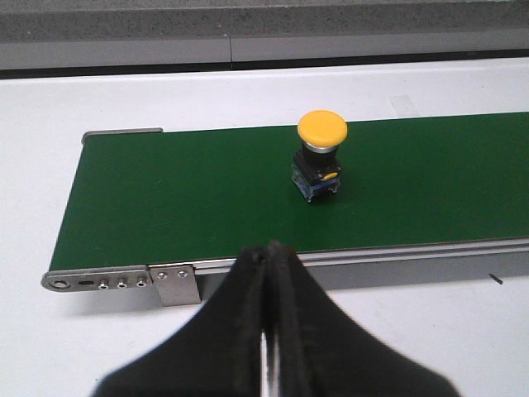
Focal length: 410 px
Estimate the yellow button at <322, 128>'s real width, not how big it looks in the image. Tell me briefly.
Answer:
About 4 cm.
